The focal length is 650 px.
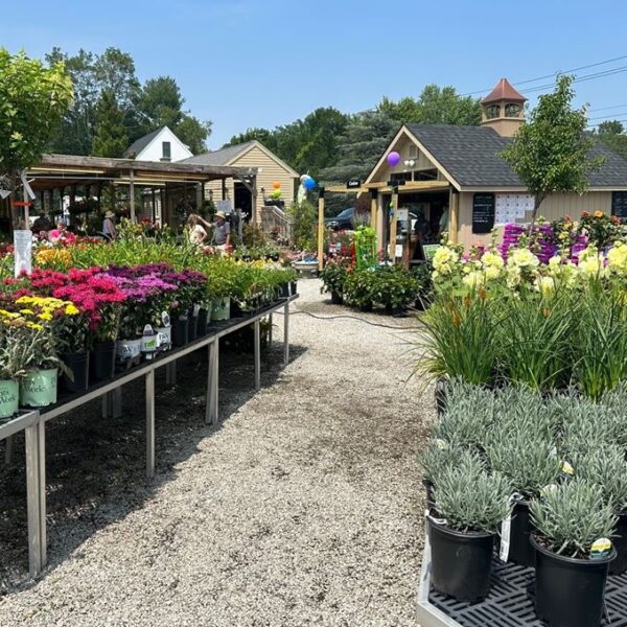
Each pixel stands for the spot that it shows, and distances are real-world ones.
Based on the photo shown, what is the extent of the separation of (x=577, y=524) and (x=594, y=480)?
0.32m

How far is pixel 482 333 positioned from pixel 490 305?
44 centimetres

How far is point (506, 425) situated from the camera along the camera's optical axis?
2570 mm

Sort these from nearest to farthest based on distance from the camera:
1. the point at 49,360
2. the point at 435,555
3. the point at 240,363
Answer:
the point at 435,555 < the point at 49,360 < the point at 240,363

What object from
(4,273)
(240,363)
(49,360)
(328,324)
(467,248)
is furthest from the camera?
(467,248)

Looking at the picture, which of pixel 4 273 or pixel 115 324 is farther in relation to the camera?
pixel 4 273

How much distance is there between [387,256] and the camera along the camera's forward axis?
11.5 meters

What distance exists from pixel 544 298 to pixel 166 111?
3059 inches

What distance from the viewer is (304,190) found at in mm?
25109

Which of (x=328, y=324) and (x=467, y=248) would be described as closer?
(x=328, y=324)

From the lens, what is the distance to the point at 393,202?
1215cm

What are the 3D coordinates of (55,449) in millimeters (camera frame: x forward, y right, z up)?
(4102, -1634, -865)

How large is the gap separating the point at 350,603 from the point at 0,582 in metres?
1.40

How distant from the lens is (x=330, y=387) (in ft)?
19.1

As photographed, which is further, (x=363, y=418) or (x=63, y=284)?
(x=363, y=418)

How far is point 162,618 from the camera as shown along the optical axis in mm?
2400

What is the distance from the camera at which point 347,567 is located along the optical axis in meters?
2.77

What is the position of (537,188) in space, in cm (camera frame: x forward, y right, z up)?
(1373, 476, 265)

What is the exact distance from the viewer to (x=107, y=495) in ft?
11.3

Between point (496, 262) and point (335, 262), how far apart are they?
787 cm

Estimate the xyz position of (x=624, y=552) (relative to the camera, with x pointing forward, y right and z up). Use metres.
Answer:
(2.22, 1.07, -0.82)

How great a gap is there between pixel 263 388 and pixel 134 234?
3775 millimetres

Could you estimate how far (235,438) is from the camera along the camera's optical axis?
175 inches
